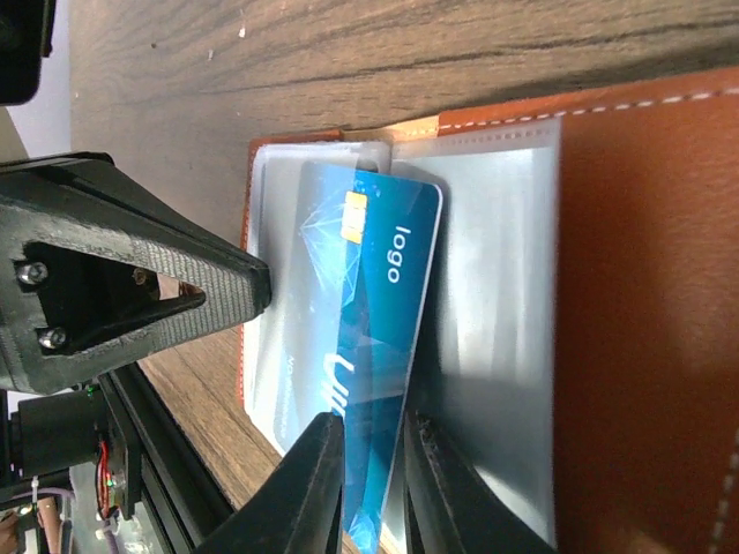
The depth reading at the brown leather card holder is 7.0 cm.
